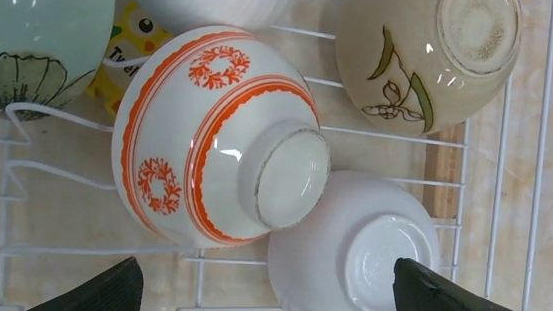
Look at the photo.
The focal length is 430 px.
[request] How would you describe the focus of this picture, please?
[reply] Fairly clear, slightly soft.
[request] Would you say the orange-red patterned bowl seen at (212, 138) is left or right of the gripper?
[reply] My answer: left.
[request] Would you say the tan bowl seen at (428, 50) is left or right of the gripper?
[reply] Right, judging by the image.
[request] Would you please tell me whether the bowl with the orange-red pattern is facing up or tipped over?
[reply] It is tipped over, with its base showing.
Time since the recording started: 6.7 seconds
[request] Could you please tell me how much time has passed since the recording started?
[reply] 6.7 seconds have passed since the recording started.
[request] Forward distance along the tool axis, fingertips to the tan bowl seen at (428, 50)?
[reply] The tan bowl seen at (428, 50) is 5.5 inches ahead.
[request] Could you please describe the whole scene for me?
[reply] Several bowls are resting in a white wire rack, seen from above. Some are plain and others are decorated, including one with an orange-red pattern and one with a plant design. The dark tips of a gripper show at the bottom edge of the photo.
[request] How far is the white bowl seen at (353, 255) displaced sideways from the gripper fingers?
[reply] That's 1.8 inches to the right.
